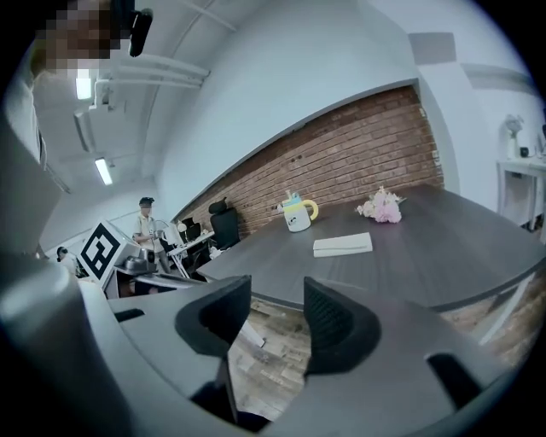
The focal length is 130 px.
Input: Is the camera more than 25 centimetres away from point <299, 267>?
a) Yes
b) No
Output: a)
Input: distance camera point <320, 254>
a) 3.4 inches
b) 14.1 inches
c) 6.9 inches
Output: b)
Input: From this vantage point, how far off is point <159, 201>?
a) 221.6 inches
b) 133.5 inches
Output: b)
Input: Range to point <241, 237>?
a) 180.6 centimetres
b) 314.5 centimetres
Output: a)
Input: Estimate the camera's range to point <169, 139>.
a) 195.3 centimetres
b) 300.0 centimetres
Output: a)
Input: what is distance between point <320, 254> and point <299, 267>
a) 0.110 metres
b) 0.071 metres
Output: b)
